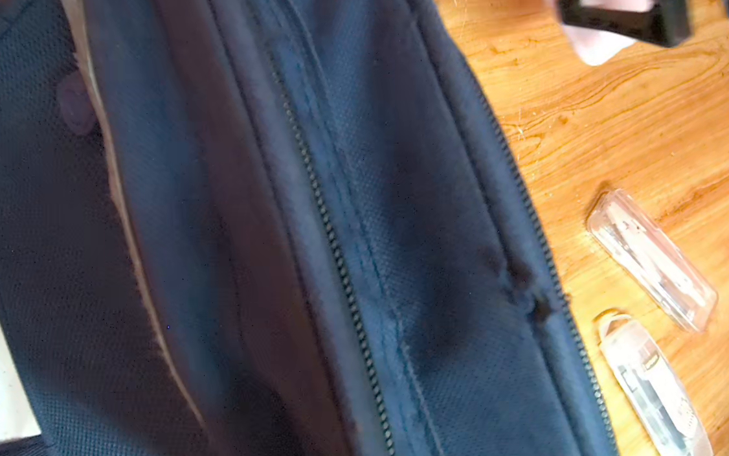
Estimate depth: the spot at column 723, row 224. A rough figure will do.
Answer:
That's 0.42m.
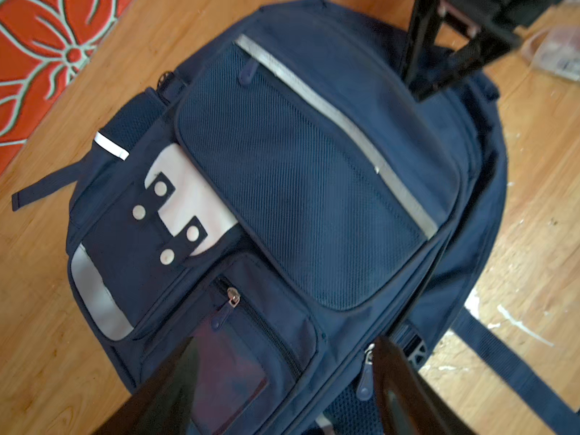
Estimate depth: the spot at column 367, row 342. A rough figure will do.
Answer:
That's 0.20m.
